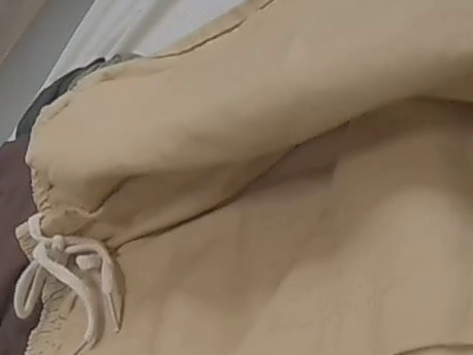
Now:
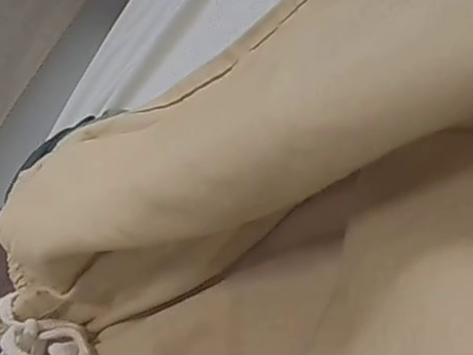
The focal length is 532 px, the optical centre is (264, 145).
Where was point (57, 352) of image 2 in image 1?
[82, 262]
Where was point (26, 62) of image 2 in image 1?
[28, 0]
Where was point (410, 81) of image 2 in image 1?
[383, 66]
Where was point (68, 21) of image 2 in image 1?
out of view
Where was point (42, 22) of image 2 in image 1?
out of view
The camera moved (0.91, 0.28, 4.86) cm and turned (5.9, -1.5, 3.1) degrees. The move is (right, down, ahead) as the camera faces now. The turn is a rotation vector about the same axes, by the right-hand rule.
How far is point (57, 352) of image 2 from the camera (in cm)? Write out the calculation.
Match in image 1: (82, 262)
Lens distortion: too large to triangulate
Estimated depth ≈ 23.5 cm
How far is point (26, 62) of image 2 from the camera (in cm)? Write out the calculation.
Match in image 1: (28, 0)
Lens distortion: too large to triangulate
Estimated depth ≈ 101.8 cm
